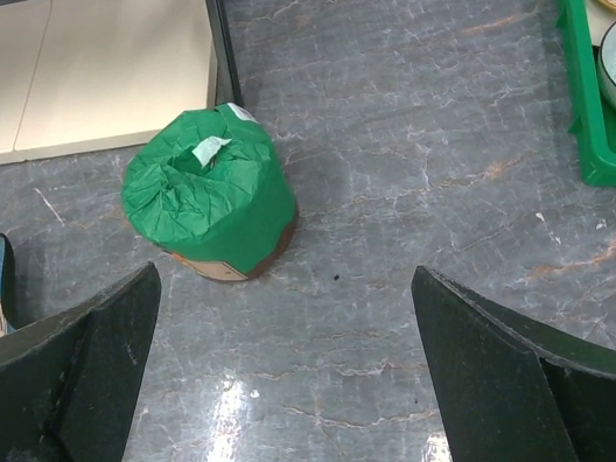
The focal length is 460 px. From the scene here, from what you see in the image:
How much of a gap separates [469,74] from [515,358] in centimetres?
43.8

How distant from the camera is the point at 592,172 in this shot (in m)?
0.39

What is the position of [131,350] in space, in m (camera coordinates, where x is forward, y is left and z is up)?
(0.122, 0.048, -0.032)

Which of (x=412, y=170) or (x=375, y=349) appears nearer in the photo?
(x=375, y=349)

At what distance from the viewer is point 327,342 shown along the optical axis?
0.39 meters

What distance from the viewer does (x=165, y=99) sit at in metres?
0.48

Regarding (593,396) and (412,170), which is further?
(412,170)

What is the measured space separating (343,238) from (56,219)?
31.0cm

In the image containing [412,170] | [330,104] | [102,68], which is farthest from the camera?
[102,68]

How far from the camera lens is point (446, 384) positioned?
0.12 m

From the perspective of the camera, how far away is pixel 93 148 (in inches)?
19.56

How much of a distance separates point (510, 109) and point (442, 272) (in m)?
0.18

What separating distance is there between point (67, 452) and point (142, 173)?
11.04 inches

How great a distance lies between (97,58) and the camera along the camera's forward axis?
0.52 metres

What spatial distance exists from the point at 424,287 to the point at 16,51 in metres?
0.63

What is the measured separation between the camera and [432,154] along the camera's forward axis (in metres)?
0.44

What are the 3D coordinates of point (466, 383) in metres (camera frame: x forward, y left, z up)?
(0.110, -0.037, -0.036)

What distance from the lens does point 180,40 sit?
51.1 cm

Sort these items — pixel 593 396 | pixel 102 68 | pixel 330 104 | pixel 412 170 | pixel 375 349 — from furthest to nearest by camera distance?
1. pixel 102 68
2. pixel 330 104
3. pixel 412 170
4. pixel 375 349
5. pixel 593 396

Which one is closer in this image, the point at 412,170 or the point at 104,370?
the point at 104,370

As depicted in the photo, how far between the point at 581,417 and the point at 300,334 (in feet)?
1.11

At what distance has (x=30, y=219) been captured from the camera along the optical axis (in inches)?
19.12

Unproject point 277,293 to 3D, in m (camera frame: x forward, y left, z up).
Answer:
(0.413, 0.028, -0.056)
